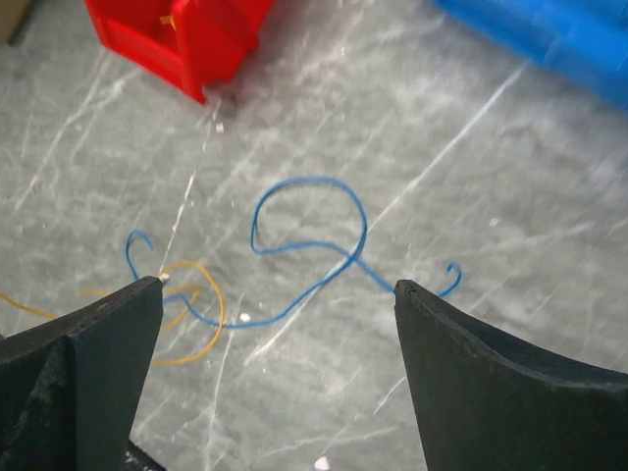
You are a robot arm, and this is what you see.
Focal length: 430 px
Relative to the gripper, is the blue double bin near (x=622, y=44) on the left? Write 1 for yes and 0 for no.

0

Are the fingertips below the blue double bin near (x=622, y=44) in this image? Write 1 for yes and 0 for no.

1

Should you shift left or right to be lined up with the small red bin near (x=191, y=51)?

left

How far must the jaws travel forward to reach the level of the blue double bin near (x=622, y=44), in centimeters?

8.9

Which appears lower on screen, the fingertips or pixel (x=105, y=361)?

pixel (x=105, y=361)

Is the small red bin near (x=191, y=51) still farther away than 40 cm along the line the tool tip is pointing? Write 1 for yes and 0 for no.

0

